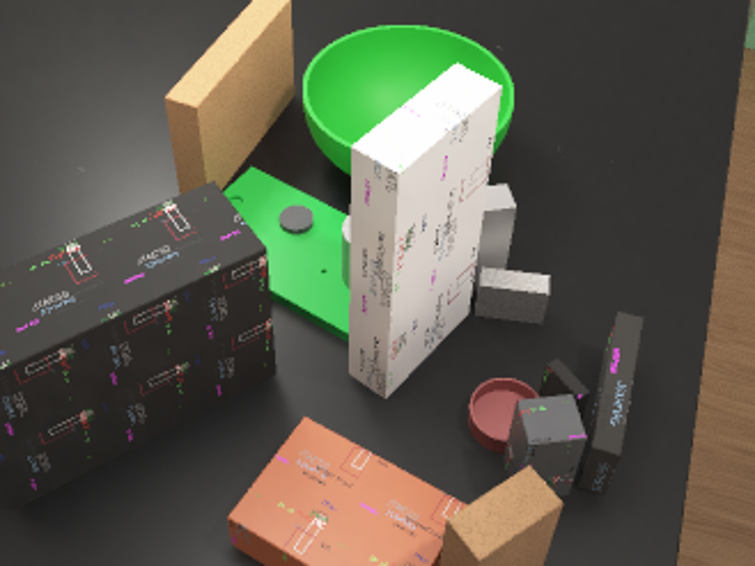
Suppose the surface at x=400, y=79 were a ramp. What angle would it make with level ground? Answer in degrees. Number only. 49
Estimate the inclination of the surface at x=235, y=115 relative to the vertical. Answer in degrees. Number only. 0
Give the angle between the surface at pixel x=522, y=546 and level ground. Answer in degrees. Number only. 89
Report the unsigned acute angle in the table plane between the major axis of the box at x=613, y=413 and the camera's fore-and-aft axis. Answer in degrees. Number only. 16
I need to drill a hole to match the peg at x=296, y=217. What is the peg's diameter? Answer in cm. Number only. 3
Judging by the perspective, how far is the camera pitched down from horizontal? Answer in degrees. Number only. 50
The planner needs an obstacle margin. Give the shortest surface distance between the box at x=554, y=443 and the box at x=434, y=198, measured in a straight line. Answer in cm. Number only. 10
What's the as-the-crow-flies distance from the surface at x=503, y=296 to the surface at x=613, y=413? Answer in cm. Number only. 14
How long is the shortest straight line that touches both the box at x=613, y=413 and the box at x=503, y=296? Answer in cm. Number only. 5
